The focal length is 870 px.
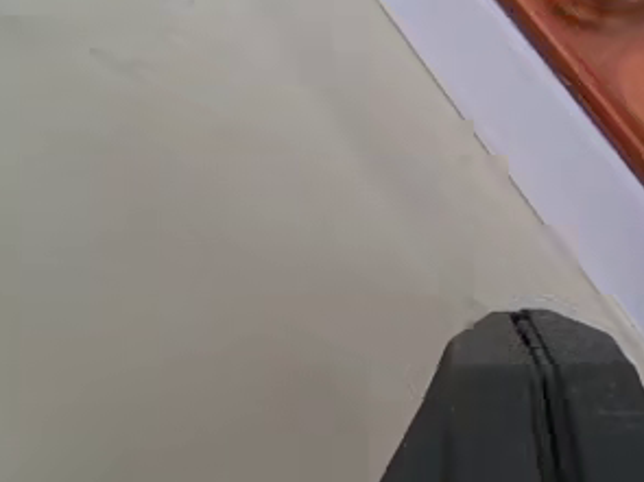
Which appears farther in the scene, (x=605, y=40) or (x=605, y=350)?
(x=605, y=40)

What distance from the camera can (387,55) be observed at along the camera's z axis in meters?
0.153

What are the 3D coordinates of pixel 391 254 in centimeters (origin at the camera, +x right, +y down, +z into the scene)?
(1.1, 0.2, 13.0)

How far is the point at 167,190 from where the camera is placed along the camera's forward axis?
129 mm

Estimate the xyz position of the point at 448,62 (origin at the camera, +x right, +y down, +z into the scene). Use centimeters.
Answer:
(2.2, -3.1, 14.8)

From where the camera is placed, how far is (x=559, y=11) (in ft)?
0.444

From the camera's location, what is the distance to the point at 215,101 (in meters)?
0.139

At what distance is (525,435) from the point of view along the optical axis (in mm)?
67

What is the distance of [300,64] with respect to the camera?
0.480ft

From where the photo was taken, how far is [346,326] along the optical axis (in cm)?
12.2

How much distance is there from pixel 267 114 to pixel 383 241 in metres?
0.028

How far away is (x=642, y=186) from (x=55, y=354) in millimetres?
85

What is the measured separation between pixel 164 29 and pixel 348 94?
3.1cm

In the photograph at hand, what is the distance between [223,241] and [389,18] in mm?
58

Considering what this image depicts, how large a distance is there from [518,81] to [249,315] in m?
0.056

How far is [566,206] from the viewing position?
13.5 cm

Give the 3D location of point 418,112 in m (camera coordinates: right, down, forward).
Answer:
(0.017, -0.022, 0.147)

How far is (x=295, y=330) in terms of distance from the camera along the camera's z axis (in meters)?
0.120

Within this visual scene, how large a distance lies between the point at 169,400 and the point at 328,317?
0.081 ft

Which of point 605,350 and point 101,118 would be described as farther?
point 101,118
